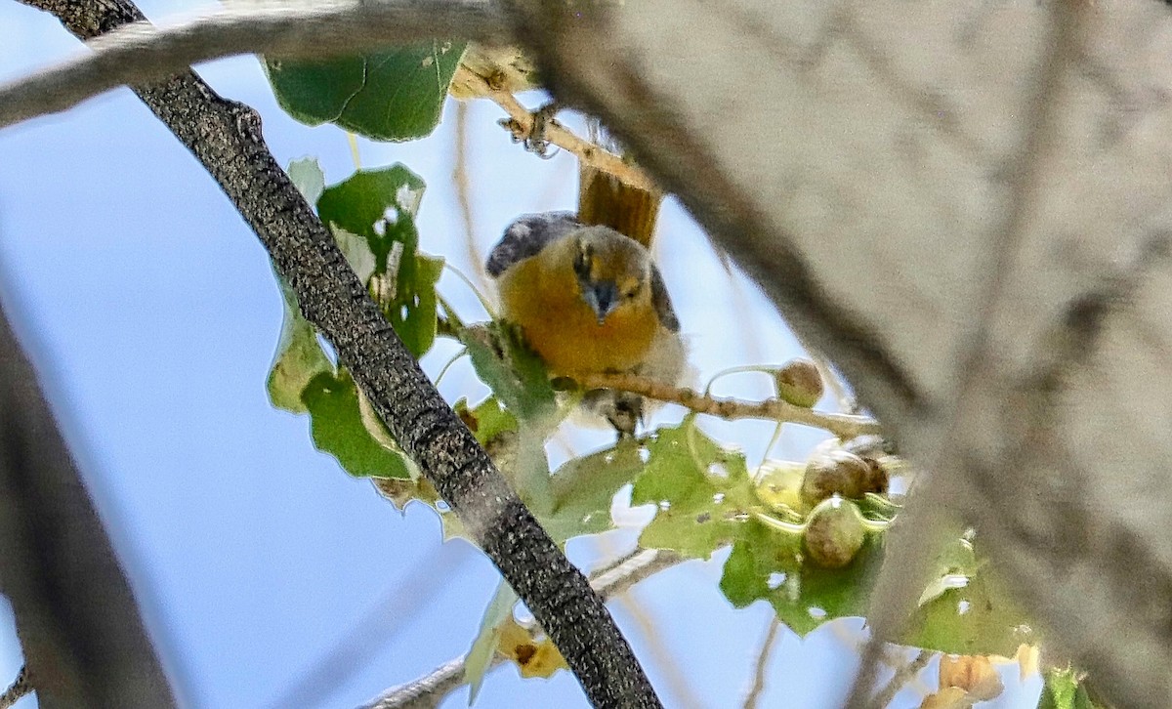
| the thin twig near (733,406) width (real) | 0.6 centimetres |
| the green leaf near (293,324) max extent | 7.7 centimetres |
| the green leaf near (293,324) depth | 43.8 centimetres |
